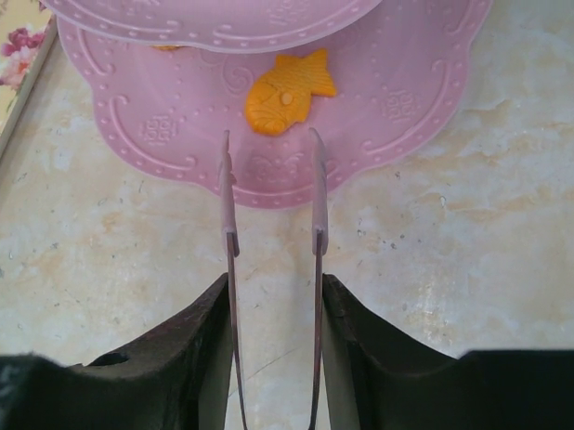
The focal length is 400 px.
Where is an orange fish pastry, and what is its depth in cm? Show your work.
Location: (285, 90)
Edge pixels: (249, 124), (326, 57)
Span in the image = sqrt((326 - 249)^2 + (124 - 57)^2) = 102 px
Real span: about 6.2 cm
Distance from the camera = focal length * real span / span in the image = 400 * 6.2 / 102 = 24.3 cm
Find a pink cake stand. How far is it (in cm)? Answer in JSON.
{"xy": [417, 102], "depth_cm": 23.1}
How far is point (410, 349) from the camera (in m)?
0.079
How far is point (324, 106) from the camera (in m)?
0.246
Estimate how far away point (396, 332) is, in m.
0.090
